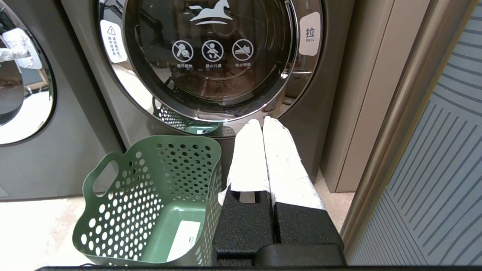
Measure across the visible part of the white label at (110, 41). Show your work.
Real size ≈ 4.8 cm
Edge pixels: (103, 43), (122, 38)
Size in the image = √((122 - 103)² + (43 - 38)²) = 20 px
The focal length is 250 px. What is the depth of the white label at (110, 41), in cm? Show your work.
Distance from the camera = focal length × real size / size in the image = 250 × 4.8 / 20 = 60.0 cm
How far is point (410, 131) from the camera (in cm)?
30.9
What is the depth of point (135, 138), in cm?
78.3
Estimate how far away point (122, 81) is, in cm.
64.8
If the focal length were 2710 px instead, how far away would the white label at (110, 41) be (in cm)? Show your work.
Distance from the camera = focal length × real size / size in the image = 2710 × 4.8 / 20 = 650.4 cm
